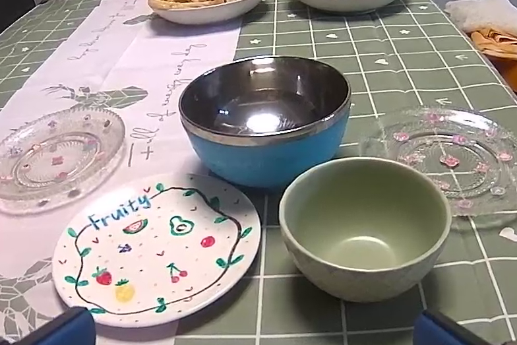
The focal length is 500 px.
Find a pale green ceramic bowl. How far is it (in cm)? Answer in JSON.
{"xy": [364, 225], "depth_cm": 32.8}
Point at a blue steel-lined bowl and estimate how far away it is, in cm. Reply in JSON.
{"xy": [239, 118], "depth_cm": 39.9}
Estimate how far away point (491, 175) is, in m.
0.372
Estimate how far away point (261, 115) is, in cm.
40.0
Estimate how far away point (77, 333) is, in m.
0.116
